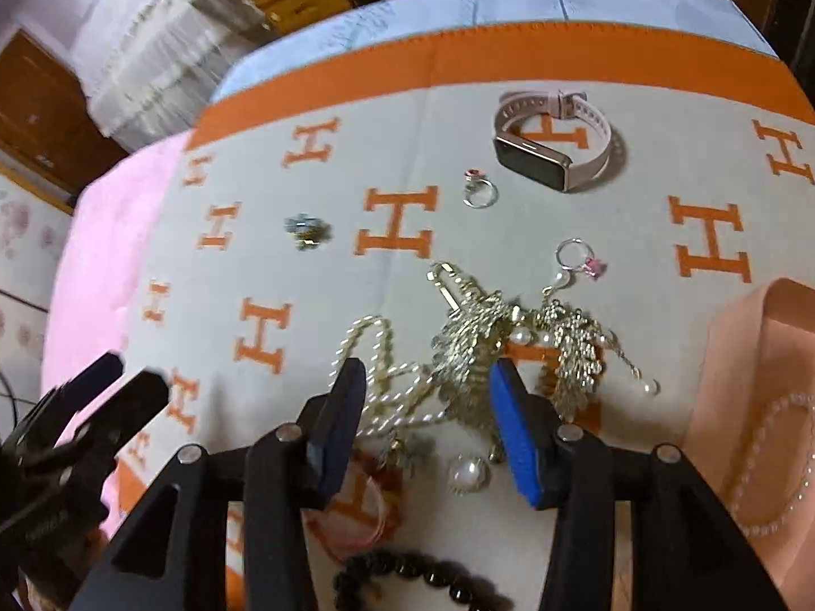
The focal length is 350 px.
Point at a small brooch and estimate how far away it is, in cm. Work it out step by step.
Pixel: (308, 230)
Endpoints: (293, 238), (323, 220)
Apparent size = √((323 − 293)² + (238 − 220)²) = 35 px
True size ≈ 2.2 cm
Distance from the camera = focal length × true size / apparent size = 350 × 2.2 / 35 = 22.0 cm
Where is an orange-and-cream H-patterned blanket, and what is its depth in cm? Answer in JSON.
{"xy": [399, 159], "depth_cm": 20.9}
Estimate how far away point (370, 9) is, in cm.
30.9
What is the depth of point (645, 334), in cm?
13.3
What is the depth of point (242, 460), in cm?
6.7
